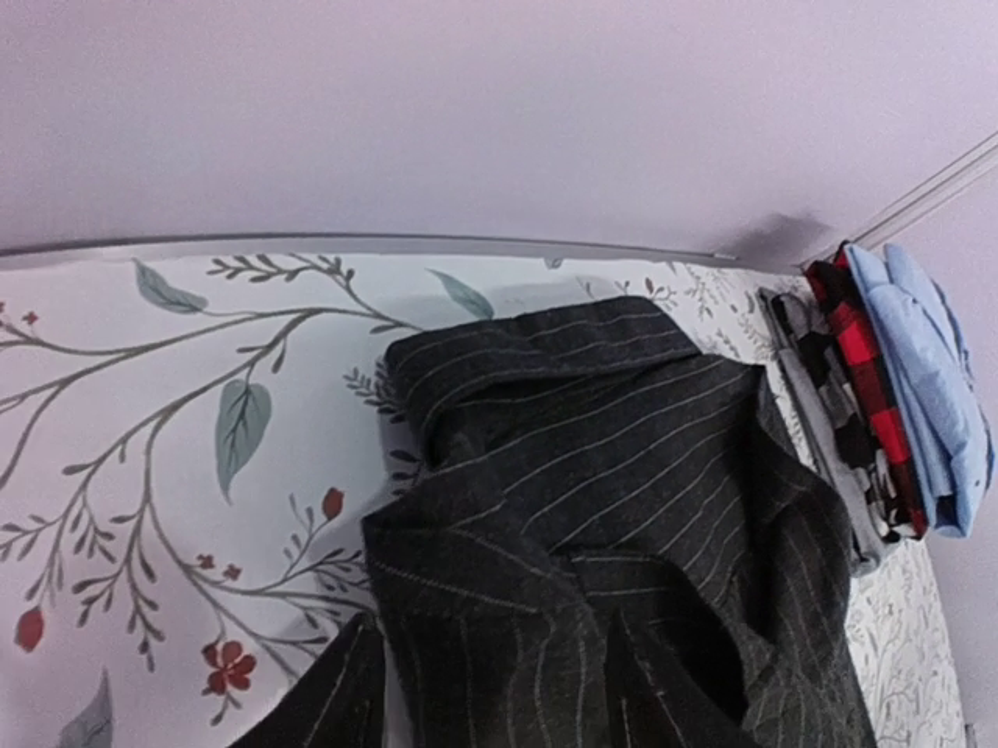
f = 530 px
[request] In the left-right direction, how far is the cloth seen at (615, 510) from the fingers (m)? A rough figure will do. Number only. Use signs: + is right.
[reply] 0.04
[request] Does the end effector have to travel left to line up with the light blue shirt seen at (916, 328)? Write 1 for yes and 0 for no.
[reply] 0
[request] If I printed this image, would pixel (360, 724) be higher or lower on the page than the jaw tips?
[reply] lower
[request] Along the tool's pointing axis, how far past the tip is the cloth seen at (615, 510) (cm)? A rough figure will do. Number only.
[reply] 7
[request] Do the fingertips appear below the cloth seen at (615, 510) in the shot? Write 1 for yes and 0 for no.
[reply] 1
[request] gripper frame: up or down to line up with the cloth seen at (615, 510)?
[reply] down
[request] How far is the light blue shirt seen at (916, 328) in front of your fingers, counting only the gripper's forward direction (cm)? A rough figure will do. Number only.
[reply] 21
